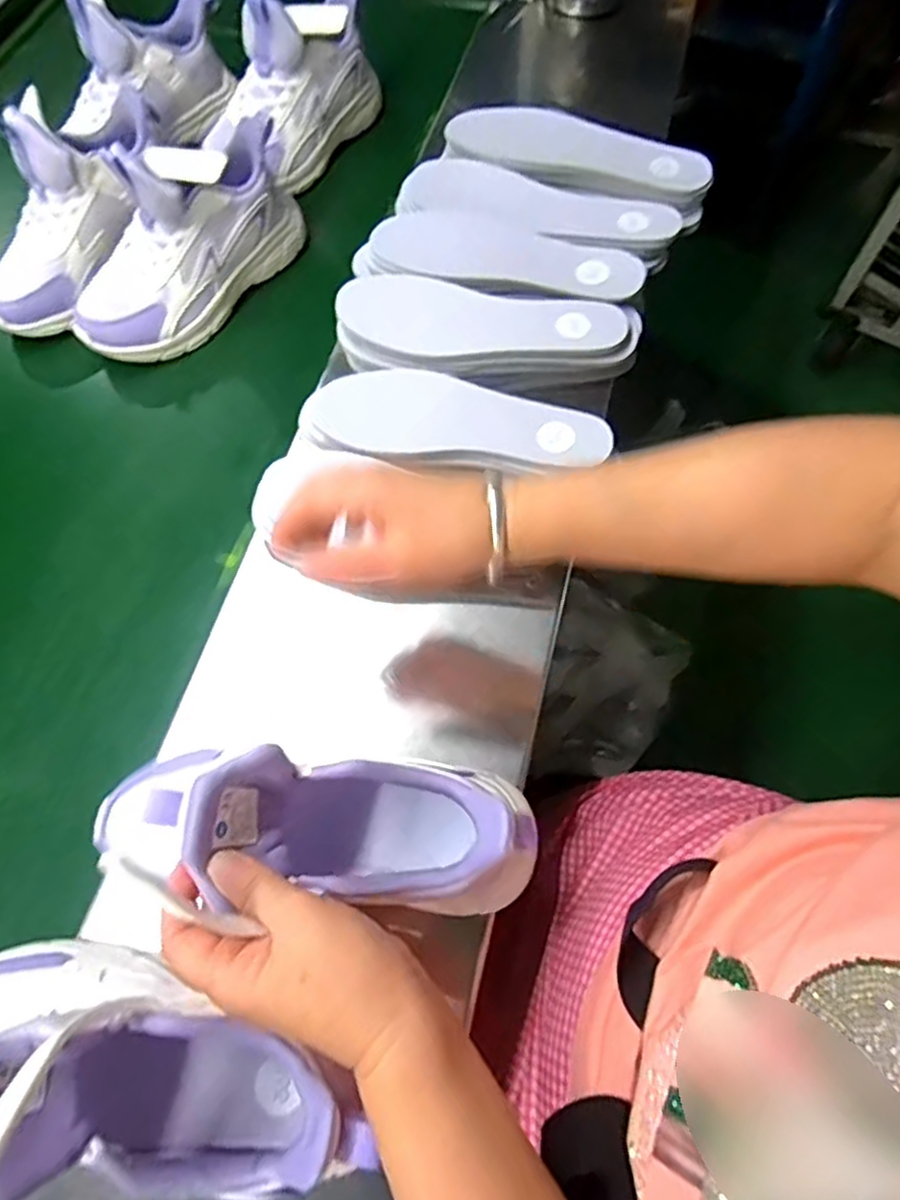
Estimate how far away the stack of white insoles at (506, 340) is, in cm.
51.7
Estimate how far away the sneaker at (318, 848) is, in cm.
34.6
